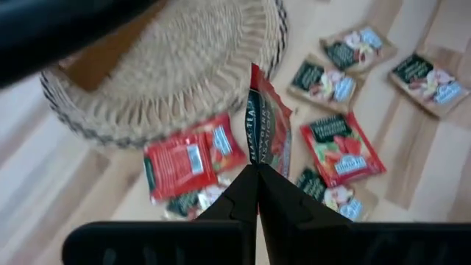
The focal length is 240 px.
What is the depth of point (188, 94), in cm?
31.0
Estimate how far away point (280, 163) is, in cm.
13.6
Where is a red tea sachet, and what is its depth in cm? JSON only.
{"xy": [347, 161], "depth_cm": 24.7}
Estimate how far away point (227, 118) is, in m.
0.28
